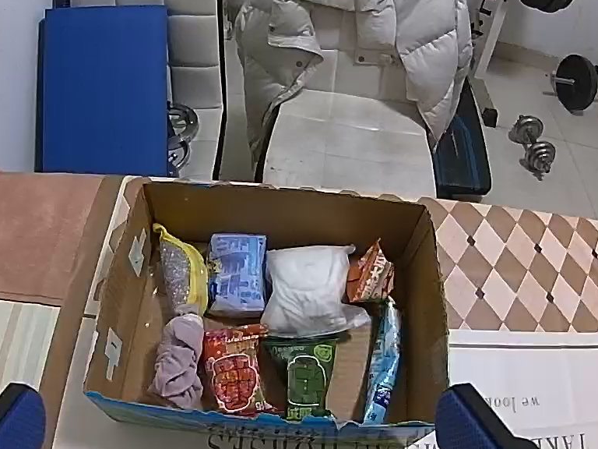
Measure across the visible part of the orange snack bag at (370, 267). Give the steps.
Actual span ≈ 6.6 cm
Edge pixels: (368, 301), (372, 243)
Span in the image = √((372 − 368)² + (301 − 243)²) = 58 px
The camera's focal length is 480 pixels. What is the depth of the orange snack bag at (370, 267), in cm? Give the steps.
Depth = focal length × actual span / span in the image = 480 × 6.6 / 58 = 54.6 cm
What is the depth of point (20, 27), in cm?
87.7
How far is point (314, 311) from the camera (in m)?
0.505
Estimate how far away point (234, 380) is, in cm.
47.5
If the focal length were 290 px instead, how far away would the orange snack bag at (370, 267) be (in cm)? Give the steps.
Depth = focal length × actual span / span in the image = 290 × 6.6 / 58 = 33.0 cm
